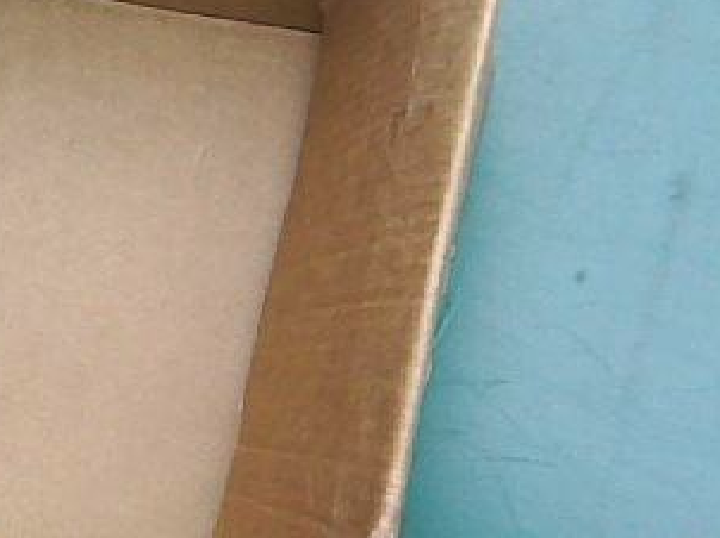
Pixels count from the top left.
| farther one between the point at column 339, row 377 and the point at column 275, row 205 | The point at column 275, row 205 |
| the point at column 361, row 189 depth from viewpoint | 10.7 in |
| the point at column 594, row 348 z distance from camera | 12.9 in |
| the point at column 451, row 513 depth value | 12.6 in |
| the point at column 361, row 189 / the point at column 275, row 205 distance | 2.9 in |
| the point at column 635, row 536 depth from viewpoint | 12.5 in |
| the point at column 44, row 479 range from camera | 12.9 in |
| spatial distance the point at column 635, row 536 to the point at column 339, row 377 | 4.3 in |
